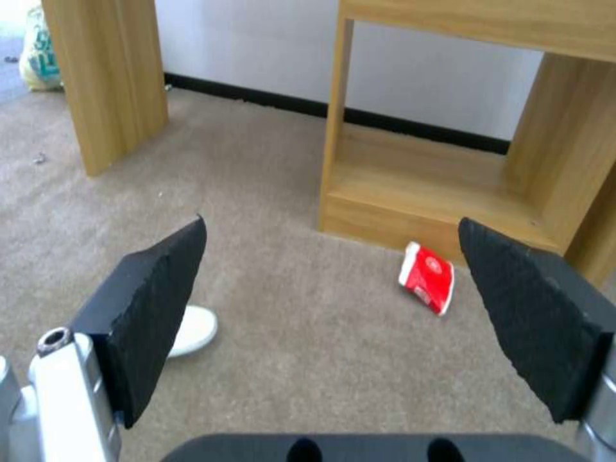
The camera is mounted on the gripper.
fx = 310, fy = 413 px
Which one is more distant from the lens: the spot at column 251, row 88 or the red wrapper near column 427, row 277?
spot at column 251, row 88
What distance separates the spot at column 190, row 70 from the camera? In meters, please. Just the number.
1.400
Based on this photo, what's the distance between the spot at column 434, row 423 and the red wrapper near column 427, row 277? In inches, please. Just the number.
9.2
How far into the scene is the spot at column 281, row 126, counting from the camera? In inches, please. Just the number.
49.7
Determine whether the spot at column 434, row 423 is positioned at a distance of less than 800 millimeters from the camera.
yes
